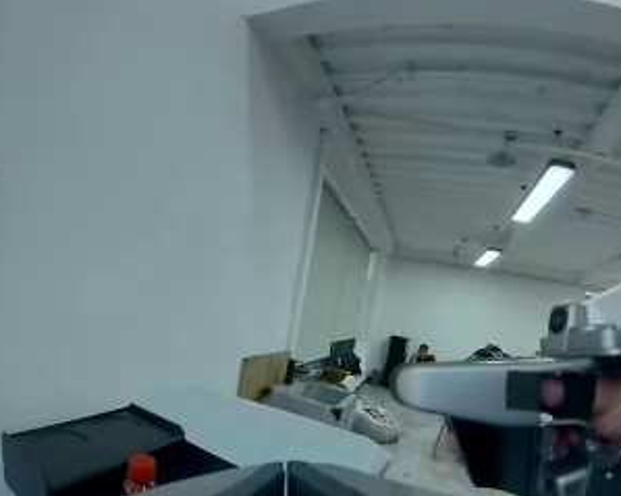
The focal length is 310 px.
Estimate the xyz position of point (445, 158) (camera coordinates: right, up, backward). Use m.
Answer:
(1.192, 0.817, -2.731)

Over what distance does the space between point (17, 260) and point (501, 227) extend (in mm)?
4475

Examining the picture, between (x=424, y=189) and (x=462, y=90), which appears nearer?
(x=462, y=90)

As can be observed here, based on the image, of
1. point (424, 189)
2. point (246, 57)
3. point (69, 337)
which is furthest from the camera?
point (424, 189)

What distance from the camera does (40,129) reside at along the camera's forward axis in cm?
61.5

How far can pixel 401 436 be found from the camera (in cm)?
300.4

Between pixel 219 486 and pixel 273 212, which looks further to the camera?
pixel 273 212

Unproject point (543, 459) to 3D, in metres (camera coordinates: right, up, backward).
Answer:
(0.155, -0.128, -0.149)

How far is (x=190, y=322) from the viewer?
117.1cm

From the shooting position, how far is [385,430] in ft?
8.944

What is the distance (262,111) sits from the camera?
62.49 inches

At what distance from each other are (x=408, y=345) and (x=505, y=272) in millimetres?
2115

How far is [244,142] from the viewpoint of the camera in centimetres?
145.4

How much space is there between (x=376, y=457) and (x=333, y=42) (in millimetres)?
2081

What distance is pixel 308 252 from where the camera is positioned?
2212mm

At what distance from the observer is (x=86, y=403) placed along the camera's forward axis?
0.721m

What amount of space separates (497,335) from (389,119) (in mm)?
4189

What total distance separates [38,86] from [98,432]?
808 mm

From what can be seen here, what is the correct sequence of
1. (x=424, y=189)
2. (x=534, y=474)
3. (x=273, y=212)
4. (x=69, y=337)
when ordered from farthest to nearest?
(x=424, y=189) > (x=273, y=212) > (x=69, y=337) > (x=534, y=474)

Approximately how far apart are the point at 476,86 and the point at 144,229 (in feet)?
6.710

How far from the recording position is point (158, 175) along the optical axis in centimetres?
99.9

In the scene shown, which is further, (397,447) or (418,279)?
(418,279)

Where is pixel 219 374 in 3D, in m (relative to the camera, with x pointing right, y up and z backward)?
(-0.436, -0.597, -1.366)
